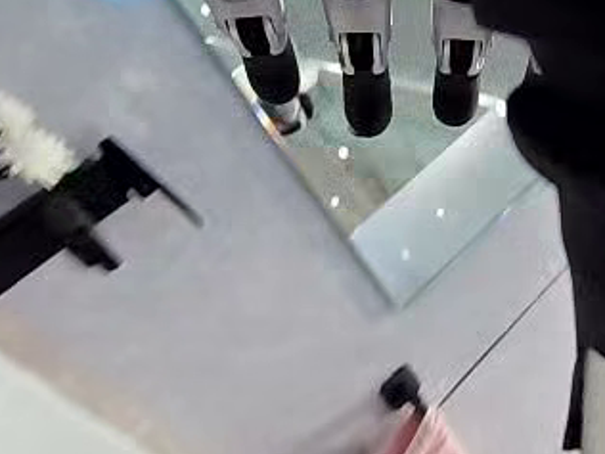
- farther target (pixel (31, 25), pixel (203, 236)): pixel (203, 236)
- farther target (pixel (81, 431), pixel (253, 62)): pixel (81, 431)
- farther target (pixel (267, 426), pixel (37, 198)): pixel (267, 426)
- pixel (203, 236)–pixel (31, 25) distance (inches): 9.3
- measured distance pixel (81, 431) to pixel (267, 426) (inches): 11.1
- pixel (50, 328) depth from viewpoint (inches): 23.2
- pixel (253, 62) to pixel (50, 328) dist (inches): 19.3
